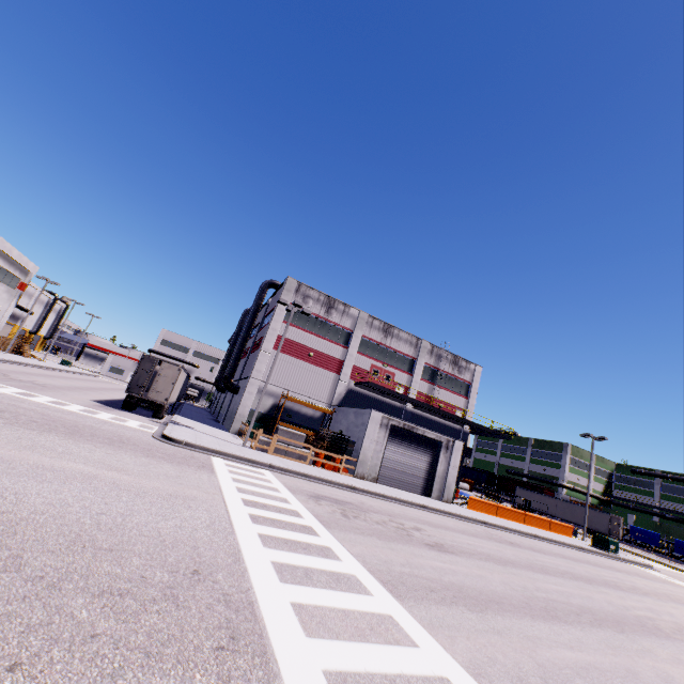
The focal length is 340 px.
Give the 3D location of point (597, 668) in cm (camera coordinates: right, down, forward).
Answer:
(469, 598, 626)

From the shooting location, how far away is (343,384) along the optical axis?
3312cm

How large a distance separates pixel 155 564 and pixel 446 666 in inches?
173

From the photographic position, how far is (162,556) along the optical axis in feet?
17.6

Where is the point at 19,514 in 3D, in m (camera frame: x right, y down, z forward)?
(-4.95, 2.65, 5.26)

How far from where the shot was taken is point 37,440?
954 centimetres

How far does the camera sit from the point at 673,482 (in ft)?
216

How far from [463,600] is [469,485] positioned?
43.2 m

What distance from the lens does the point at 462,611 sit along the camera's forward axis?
22.6 feet

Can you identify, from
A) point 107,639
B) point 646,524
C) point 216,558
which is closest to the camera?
point 107,639

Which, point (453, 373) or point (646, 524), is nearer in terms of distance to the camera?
point (453, 373)

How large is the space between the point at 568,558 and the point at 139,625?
77.3 ft

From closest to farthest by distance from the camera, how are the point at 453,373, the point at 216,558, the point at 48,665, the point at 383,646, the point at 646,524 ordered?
the point at 48,665 < the point at 383,646 < the point at 216,558 < the point at 453,373 < the point at 646,524

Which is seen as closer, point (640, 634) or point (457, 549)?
point (640, 634)

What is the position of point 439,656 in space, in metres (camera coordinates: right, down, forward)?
(1.43, 4.59, 4.98)

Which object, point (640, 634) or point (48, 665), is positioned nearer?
point (48, 665)

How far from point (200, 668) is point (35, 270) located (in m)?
54.3

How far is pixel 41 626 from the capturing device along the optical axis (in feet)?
10.8

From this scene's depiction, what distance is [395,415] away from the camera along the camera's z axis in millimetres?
35250

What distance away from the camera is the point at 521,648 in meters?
6.10

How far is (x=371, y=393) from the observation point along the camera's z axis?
34438 mm

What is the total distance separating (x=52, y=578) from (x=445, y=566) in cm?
930

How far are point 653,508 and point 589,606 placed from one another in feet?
267
